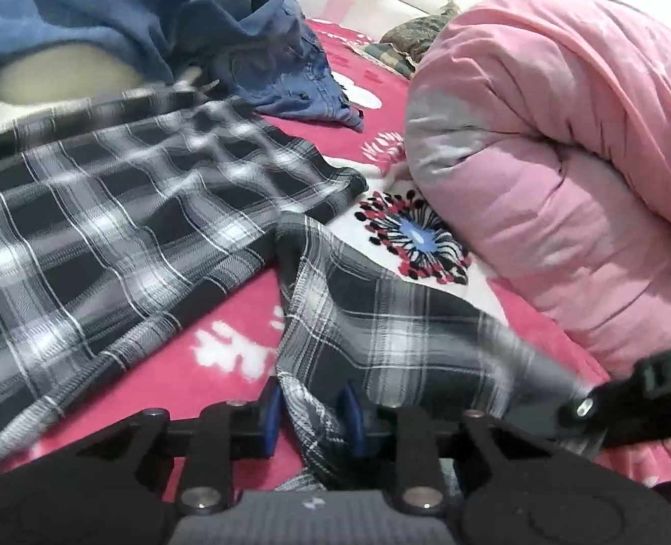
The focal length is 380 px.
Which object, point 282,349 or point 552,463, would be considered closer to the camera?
point 552,463

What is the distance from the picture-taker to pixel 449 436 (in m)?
0.089

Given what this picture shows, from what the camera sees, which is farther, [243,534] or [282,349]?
[282,349]

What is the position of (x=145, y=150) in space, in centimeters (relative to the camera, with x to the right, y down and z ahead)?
(-14.1, -9.4, 24.7)

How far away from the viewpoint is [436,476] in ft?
0.214

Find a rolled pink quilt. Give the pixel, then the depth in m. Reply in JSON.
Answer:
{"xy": [561, 155], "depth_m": 0.292}

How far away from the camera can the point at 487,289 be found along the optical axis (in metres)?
0.317

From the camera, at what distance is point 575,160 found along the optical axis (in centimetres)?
28.6

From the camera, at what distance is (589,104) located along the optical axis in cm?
24.2

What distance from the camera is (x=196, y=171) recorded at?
0.248 m

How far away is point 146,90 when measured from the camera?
283 millimetres

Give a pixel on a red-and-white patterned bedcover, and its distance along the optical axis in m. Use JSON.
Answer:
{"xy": [233, 358], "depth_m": 0.163}

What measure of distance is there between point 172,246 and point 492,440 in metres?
0.180

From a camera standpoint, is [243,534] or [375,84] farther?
[375,84]

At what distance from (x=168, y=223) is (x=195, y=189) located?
4.0 cm

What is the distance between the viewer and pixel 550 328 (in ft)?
1.018

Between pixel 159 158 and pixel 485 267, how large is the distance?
29.4cm

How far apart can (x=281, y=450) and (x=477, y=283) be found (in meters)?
0.240

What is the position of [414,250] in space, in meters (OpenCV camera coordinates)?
(0.068, -0.019, 0.318)
